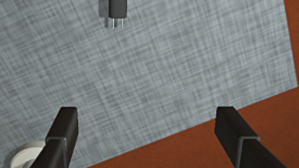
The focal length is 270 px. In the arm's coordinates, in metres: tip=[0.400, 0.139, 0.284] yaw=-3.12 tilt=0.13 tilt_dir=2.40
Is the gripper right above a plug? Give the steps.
Plug: pixel (117, 1)
Where the gripper would land: (114, 10)
Error right in the picture ~ 0.005 m
Error up in the picture ~ 0.011 m
Picture right, in the arm's axes = (cos(yaw), sin(yaw)) = (cos(-3.12), sin(-3.12)) = (-1.000, -0.022)
Picture up, in the arm's axes = (-sin(yaw), cos(yaw)) = (0.022, -1.000)
Move = error right * picture right + error up * picture up = 0.005 * (-1.000, -0.022) + 0.011 * (0.022, -1.000) = (-0.005, -0.011) m
New position = tip + move = (0.400, 0.139) + (-0.005, -0.011) = (0.395, 0.128) m
Distance to move = sqrt((-0.005)**2 + (-0.011)**2) = 0.012 m
Lined up (within 0.02 m)? 0.012 < 0.02, so yes
